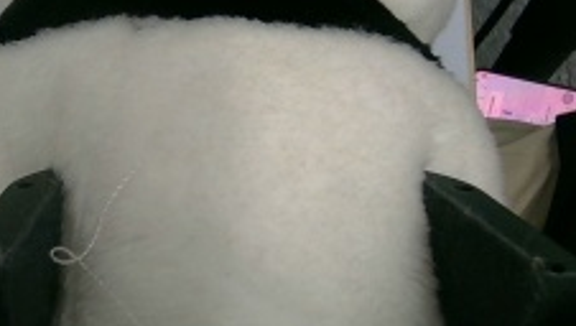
Taking depth into account, the point at (x=192, y=194) and the panda plush toy near (x=207, y=248) are 1 cm apart.
Taking depth into account, the point at (x=286, y=314) and the point at (x=452, y=159) are 5 cm apart.
Taking depth into account, the point at (x=47, y=75) and the point at (x=207, y=311) are 6 cm apart.
Taking depth into account, the point at (x=136, y=258) and the point at (x=136, y=80) are 5 cm apart.
The depth of the panda plush toy near (x=207, y=248) is 8 cm.
Depth-wise, of the point at (x=136, y=258) and the point at (x=452, y=159), the nearer is the point at (x=136, y=258).
In camera coordinates, the point at (x=286, y=314) has a depth of 8 cm.
Along the camera's viewing axis, the point at (x=207, y=311) is 8 cm out.
